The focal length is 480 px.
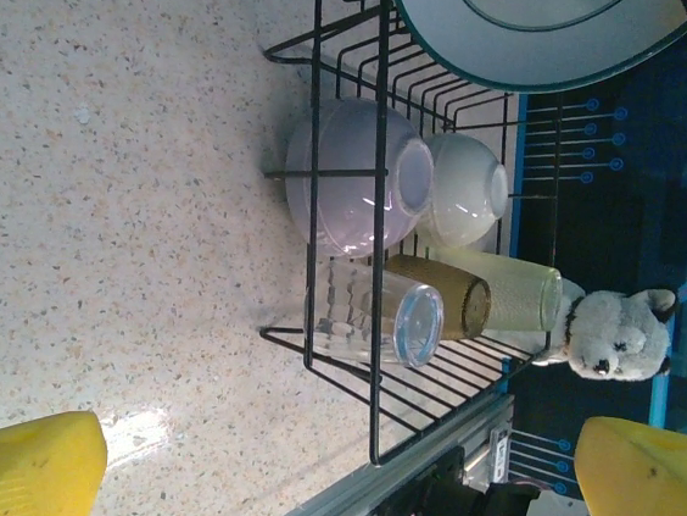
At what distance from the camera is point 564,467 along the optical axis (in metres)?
0.77

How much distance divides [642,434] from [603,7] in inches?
10.26

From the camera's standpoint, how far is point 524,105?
77.7cm

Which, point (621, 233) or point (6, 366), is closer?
point (6, 366)

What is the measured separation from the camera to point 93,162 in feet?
0.78

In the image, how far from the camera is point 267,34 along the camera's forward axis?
324 millimetres

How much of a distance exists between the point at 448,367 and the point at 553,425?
0.31m

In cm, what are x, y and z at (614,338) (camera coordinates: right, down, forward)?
(31.1, 9.2, 54.7)

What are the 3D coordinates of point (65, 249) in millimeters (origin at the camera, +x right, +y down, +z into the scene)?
(-138, -4, 230)

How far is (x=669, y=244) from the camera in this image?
676mm

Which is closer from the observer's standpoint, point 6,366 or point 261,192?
point 6,366

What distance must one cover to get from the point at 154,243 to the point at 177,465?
5.48 inches

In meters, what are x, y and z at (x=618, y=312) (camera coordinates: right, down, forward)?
(0.318, 0.064, 0.553)

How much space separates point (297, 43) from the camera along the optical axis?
1.065 feet

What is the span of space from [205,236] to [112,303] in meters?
0.07

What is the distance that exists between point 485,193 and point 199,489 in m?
0.33

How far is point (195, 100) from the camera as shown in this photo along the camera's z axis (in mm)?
283

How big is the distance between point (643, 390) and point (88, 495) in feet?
2.62

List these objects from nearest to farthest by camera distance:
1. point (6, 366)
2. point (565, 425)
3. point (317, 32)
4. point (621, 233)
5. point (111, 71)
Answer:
1. point (6, 366)
2. point (111, 71)
3. point (317, 32)
4. point (621, 233)
5. point (565, 425)

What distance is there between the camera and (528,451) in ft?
2.62

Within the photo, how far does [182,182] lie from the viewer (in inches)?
11.00

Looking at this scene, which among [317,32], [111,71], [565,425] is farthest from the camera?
[565,425]

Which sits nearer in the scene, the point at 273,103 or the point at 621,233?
the point at 273,103
